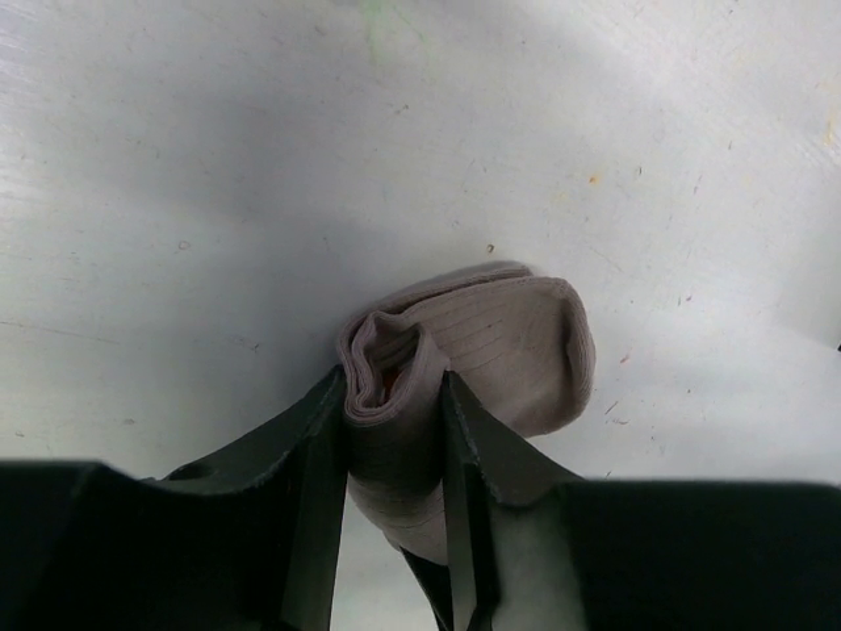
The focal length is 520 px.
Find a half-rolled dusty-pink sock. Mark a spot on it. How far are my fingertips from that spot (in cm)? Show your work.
Where the fingertips would meet: pixel (398, 380), depth ≈ 14.9 cm
Half-rolled dusty-pink sock: pixel (506, 327), depth ≈ 17.1 cm
Forward = object depth − fingertip depth = 17.1 − 14.9 = 2.2 cm
Right of the fingertips ≈ 3.5 cm
Down from the fingertips ≈ -1.5 cm
Straight-line distance = √(forward² + right² + down²) = √(2.2² + 3.5² + (-1.5)²) = 4.4 cm
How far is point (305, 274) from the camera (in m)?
0.135
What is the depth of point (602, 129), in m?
0.162
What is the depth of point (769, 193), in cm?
22.6
